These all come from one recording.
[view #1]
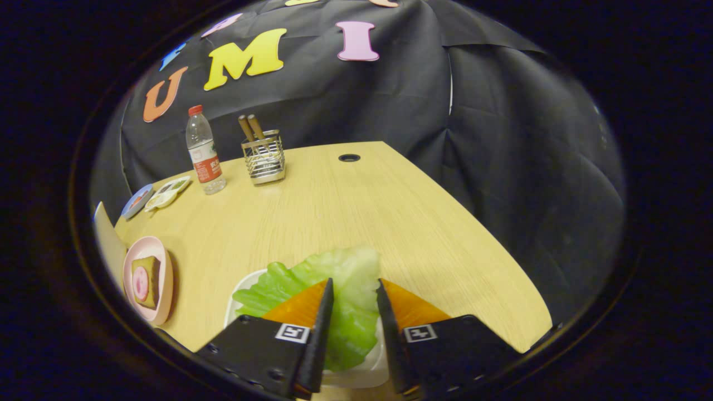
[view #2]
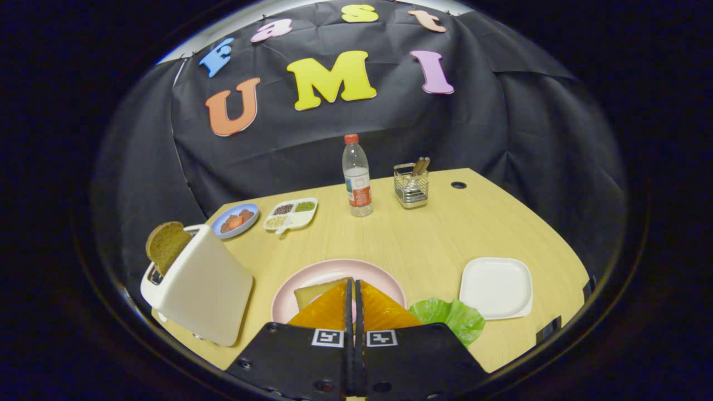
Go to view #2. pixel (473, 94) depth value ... 59 cm
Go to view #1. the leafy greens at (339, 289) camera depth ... 13 cm
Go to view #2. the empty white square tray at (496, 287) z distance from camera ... 20 cm
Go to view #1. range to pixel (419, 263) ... 18 cm
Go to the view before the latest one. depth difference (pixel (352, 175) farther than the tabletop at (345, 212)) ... 11 cm
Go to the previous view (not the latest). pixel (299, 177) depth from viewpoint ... 36 cm
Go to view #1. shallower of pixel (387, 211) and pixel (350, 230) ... Pixel (350, 230)
